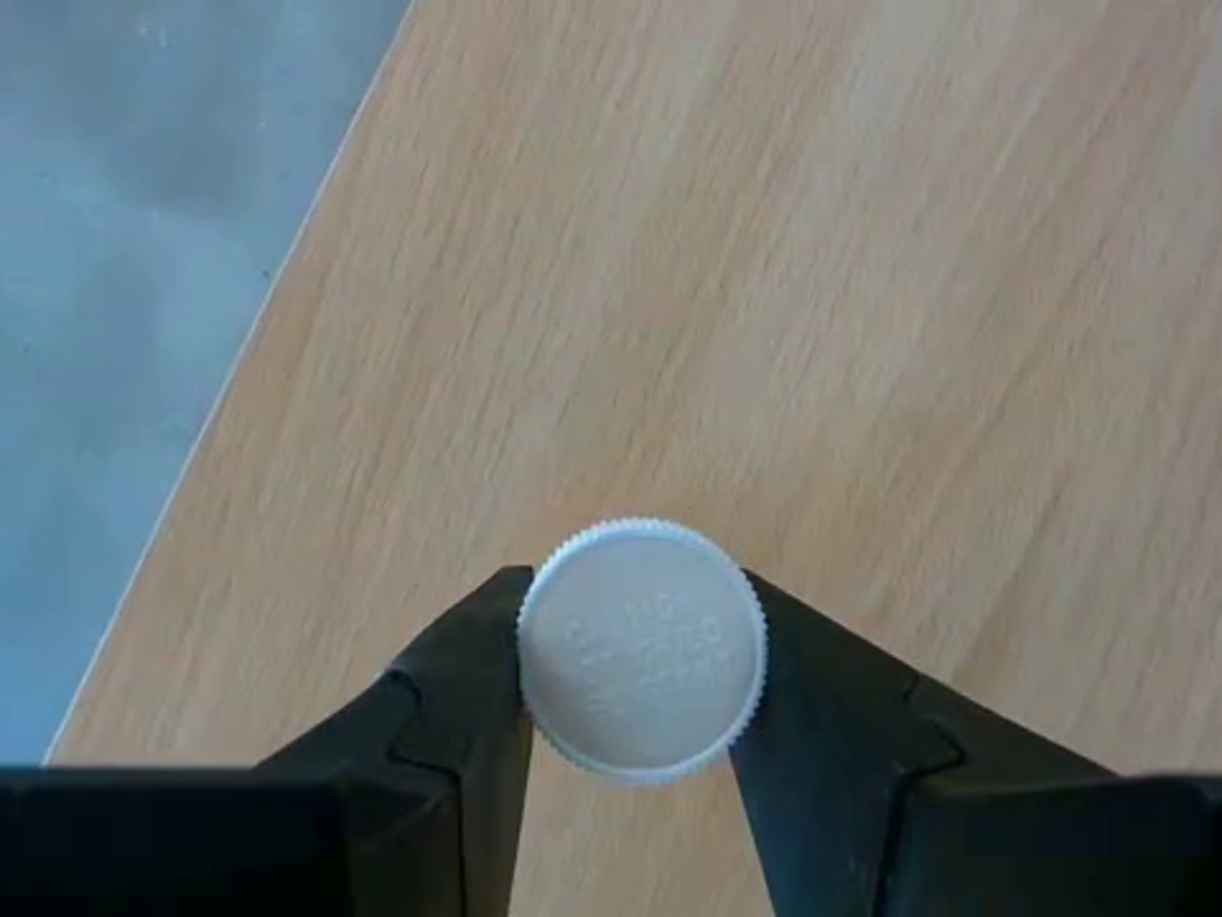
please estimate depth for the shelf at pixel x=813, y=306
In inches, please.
5.8
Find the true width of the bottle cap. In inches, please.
0.9
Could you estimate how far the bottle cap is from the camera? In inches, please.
3.2
